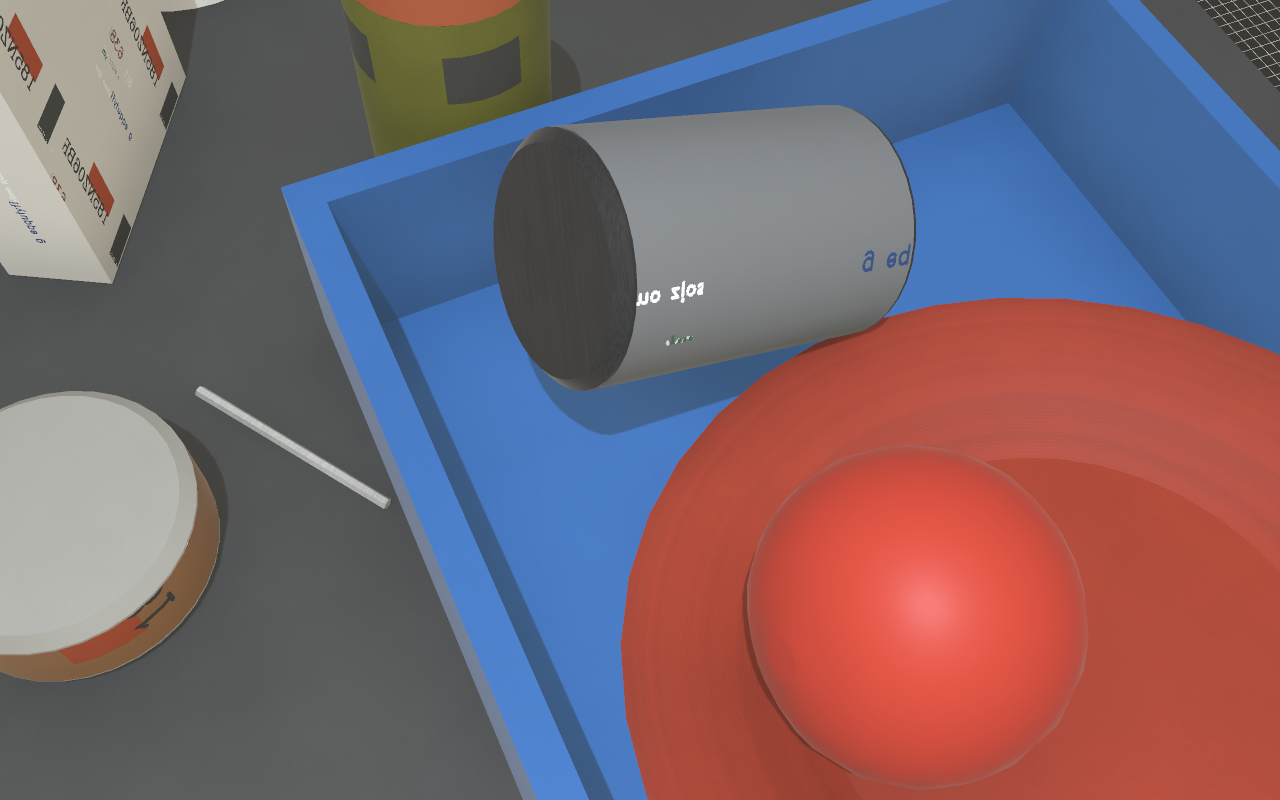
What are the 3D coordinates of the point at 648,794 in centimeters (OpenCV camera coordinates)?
(0.2, 9.9, 29.9)

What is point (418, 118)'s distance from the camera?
1.237ft

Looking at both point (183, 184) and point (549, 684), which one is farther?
point (183, 184)

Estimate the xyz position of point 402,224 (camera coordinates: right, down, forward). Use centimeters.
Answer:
(-7.7, -5.7, 38.5)

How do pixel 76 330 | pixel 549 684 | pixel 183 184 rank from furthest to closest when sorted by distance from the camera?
pixel 183 184 → pixel 76 330 → pixel 549 684

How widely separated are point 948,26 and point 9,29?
1.009 ft

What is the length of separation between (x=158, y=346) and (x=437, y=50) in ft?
0.51

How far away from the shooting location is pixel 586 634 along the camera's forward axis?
0.37 m

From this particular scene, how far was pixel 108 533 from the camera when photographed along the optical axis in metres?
0.35

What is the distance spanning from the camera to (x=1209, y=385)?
371 mm

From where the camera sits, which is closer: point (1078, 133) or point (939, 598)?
point (939, 598)

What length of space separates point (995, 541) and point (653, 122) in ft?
0.49

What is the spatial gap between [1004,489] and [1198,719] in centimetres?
9.9

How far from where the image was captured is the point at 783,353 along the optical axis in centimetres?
42.7

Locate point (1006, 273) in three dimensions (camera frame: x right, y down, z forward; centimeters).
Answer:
(13.8, -4.8, 45.0)

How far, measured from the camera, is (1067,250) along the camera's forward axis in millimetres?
456

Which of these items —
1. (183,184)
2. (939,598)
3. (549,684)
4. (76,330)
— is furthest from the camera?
(183,184)

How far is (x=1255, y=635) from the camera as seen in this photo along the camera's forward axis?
13.03 inches

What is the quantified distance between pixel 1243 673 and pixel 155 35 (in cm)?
42.5

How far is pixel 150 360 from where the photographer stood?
417mm

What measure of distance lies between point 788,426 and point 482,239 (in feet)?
0.41

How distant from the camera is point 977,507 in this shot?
26.9cm
